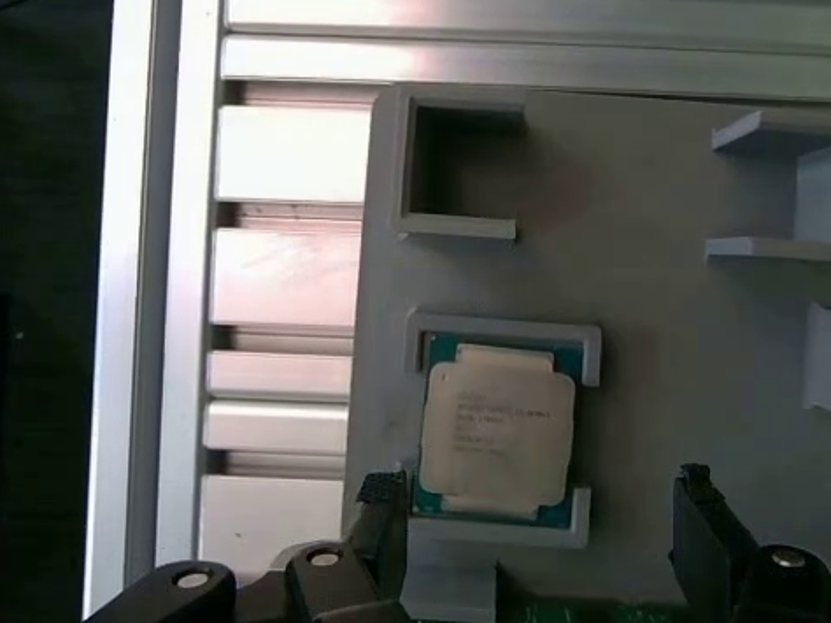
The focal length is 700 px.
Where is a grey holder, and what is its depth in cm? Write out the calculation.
Location: (830, 225)
Endpoints: (791, 258), (796, 121)
Size in pixels = sqrt((796 - 791)**2 + (258 - 121)**2) = 137 px
Actual size ~ 3.6 cm
Depth = focal length * actual size / size in pixels = 700 * 3.6 / 137 = 18.4 cm
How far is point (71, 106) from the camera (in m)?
1.094
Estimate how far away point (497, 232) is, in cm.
17.9
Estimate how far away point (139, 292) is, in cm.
22.5
